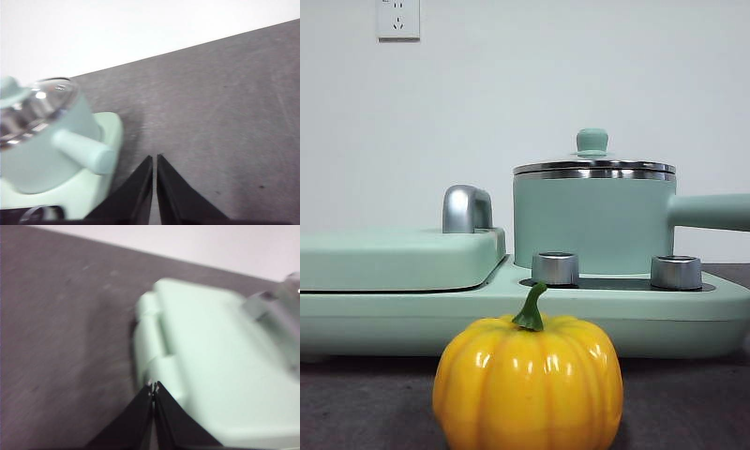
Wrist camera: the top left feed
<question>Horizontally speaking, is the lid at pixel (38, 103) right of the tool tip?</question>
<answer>nope</answer>
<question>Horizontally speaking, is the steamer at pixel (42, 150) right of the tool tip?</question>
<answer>nope</answer>
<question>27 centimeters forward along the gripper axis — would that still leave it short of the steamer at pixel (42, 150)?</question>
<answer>nope</answer>
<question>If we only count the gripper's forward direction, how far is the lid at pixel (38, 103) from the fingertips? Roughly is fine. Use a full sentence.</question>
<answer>The gripper's remaining advance to be level with the lid at pixel (38, 103) is 17 centimeters.</answer>
